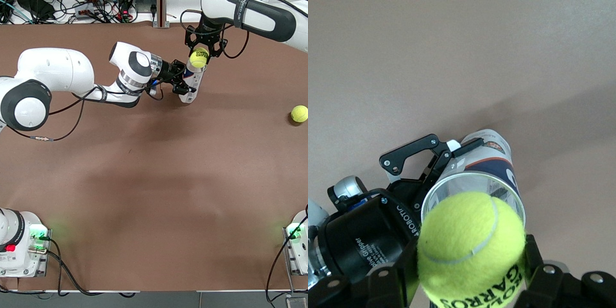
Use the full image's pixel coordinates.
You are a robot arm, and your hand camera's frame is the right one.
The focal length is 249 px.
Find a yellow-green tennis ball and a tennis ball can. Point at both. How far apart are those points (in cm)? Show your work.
Yellow-green tennis ball: pixel (472, 247), depth ≈ 12.0 cm
Tennis ball can: pixel (481, 172), depth ≈ 17.6 cm
Difference across the image ≈ 3.2 cm
Depth difference = 17.6 - 12.0 = 5.6 cm
Straight-line distance = sqrt(difference across the image^2 + depth difference^2) = sqrt(3.2^2 + 5.6^2) = 6.4 cm
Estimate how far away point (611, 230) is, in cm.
41.3
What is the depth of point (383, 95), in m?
0.372
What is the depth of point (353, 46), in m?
0.352
